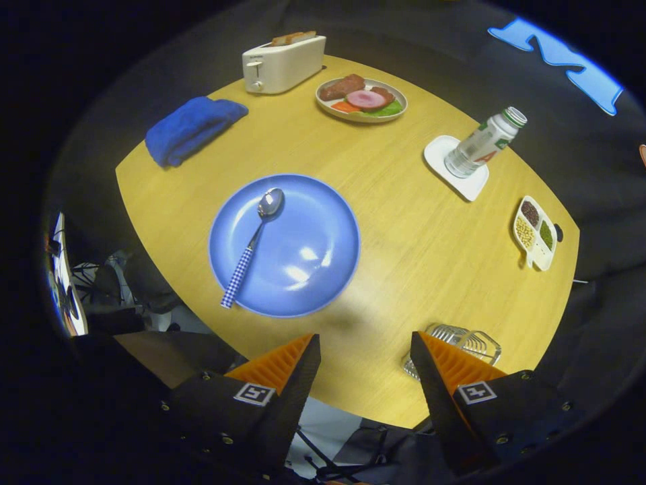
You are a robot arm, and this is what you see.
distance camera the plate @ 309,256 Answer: About 0.293 m.
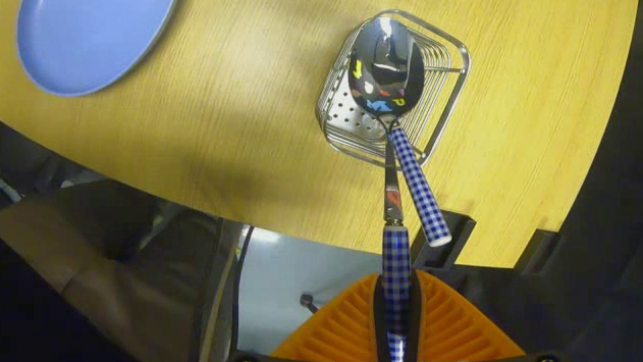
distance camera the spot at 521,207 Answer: About 0.341 m.
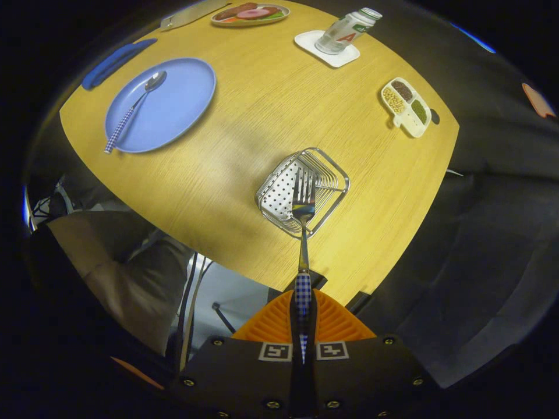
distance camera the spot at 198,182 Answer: About 0.267 m.
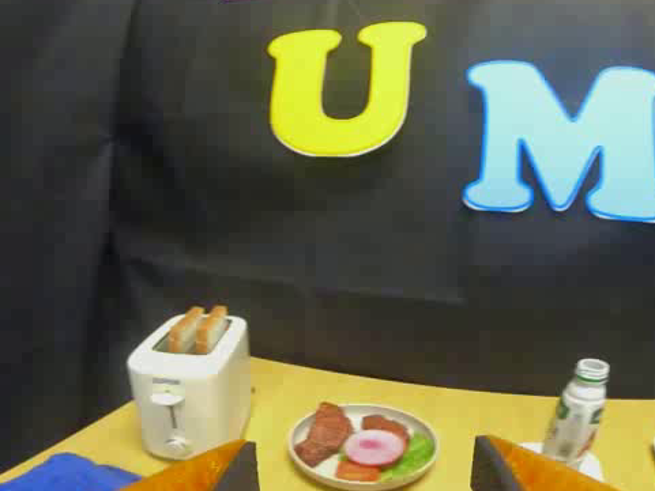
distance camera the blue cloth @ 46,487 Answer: About 0.336 m.
